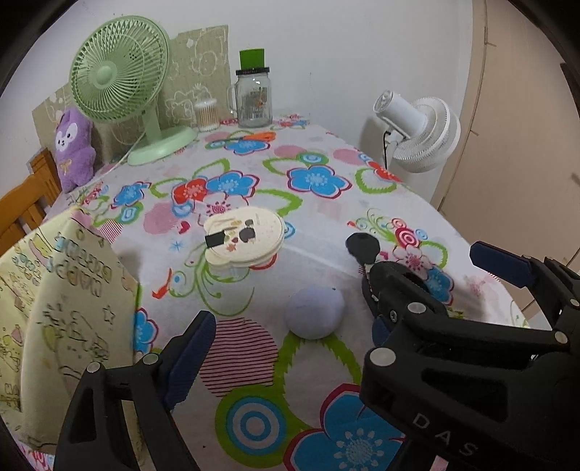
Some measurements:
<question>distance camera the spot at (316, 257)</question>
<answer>19.0 cm</answer>
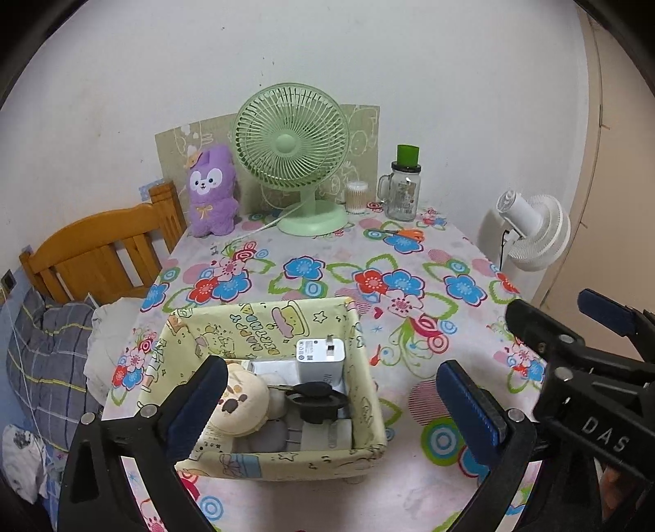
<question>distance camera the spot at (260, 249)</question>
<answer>50.1 cm</answer>
